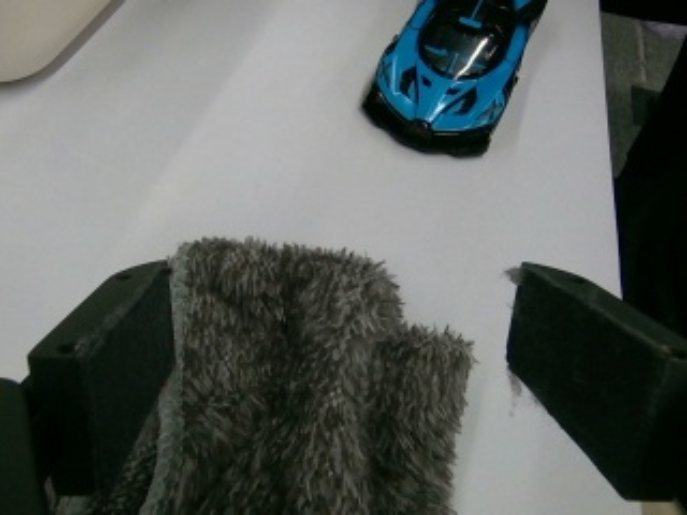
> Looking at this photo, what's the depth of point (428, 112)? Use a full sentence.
From the lens, point (428, 112) is about 228 millimetres away.
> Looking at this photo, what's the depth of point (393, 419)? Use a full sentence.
From the lens, point (393, 419) is about 144 millimetres away.
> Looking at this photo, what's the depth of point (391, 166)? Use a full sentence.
From the lens, point (391, 166) is about 231 millimetres away.
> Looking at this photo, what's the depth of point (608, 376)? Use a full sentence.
From the lens, point (608, 376) is about 78 millimetres away.
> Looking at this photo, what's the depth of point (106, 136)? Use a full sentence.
From the lens, point (106, 136) is about 217 millimetres away.
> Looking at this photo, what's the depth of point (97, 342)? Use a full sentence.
From the lens, point (97, 342) is about 64 millimetres away.
